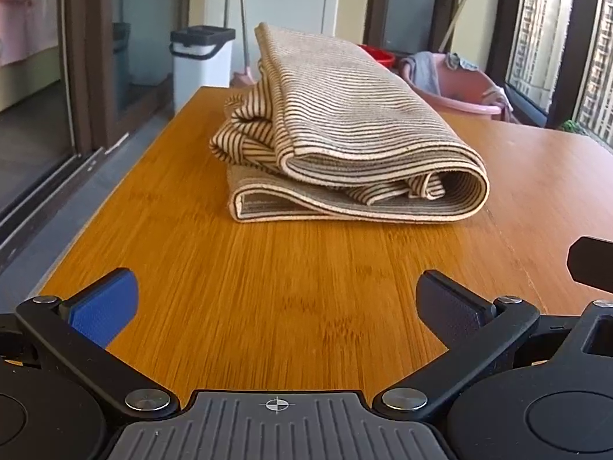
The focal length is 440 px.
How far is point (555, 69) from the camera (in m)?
1.425
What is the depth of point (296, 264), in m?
0.233
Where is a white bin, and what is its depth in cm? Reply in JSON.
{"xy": [201, 49], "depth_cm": 148.4}
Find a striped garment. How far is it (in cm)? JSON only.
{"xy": [330, 136], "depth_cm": 25.4}
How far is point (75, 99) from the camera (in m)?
1.215
